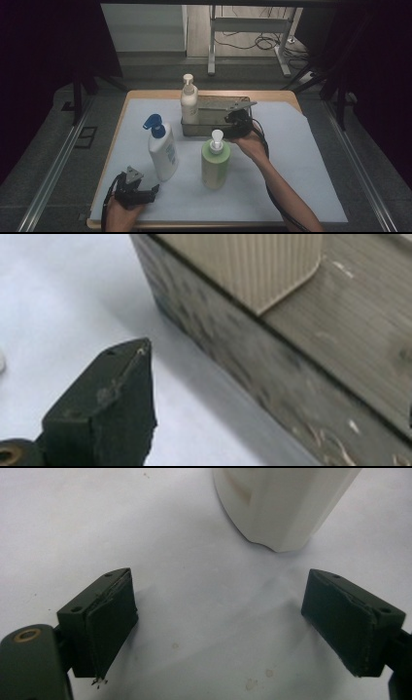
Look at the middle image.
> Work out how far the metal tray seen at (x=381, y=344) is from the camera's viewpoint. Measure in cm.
Roughly 22.7 centimeters.
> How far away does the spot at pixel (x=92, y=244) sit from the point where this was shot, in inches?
Roughly 11.8 inches.
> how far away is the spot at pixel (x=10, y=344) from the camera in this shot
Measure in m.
Roughly 0.261 meters.
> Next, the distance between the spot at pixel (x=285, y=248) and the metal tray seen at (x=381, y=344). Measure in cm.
Roughly 7.4 centimeters.
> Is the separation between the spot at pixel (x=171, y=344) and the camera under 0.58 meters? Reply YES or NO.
YES.
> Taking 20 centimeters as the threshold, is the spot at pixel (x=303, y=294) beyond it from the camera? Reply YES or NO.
YES.
